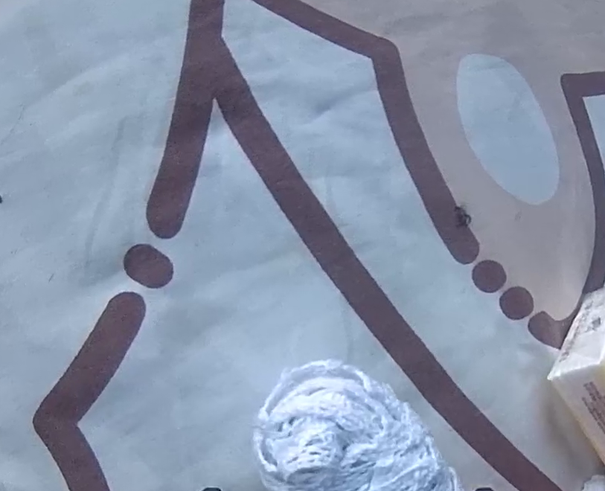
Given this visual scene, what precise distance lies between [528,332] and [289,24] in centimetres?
14.2

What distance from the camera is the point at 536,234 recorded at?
0.201 meters

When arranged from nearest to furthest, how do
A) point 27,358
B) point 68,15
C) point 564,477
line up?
point 27,358
point 68,15
point 564,477

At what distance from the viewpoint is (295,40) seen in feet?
0.617

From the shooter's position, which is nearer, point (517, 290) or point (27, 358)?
point (27, 358)

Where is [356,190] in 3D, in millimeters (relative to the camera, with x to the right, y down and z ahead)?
(17, -18, 182)

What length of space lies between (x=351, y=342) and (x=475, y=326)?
47 mm

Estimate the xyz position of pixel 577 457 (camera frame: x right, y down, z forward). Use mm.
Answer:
(111, 82, 192)

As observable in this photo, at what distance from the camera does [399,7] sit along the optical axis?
0.666 feet

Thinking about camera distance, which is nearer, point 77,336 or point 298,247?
point 77,336

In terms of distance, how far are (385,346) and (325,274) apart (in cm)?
3.0

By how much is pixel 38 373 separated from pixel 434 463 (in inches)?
4.45

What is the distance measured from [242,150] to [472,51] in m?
0.104

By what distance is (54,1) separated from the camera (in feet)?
0.552

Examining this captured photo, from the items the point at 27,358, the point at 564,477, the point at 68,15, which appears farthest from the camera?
the point at 564,477

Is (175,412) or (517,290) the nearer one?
(175,412)

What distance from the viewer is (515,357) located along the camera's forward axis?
0.618 ft

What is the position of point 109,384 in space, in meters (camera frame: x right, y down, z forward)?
(-0.056, 0.038, 0.150)

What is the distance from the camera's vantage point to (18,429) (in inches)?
5.48

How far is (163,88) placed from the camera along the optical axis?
0.172 m

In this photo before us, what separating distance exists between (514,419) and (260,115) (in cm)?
13.9

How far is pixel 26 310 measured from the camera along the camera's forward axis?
147mm

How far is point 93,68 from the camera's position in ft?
0.546
